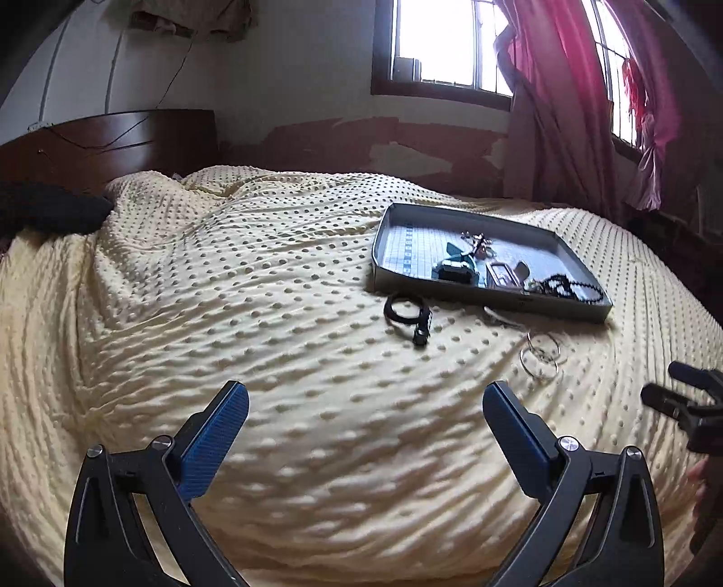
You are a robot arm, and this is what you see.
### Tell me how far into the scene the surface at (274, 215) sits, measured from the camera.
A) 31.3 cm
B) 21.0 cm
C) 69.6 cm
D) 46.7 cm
D

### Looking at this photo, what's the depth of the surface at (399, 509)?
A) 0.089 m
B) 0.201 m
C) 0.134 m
C

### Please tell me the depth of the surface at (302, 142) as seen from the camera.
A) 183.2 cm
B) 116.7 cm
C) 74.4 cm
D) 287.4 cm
B

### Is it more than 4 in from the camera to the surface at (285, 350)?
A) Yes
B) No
A

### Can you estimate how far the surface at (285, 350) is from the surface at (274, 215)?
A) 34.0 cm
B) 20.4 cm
A

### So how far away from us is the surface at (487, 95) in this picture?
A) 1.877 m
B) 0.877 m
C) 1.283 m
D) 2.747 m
B

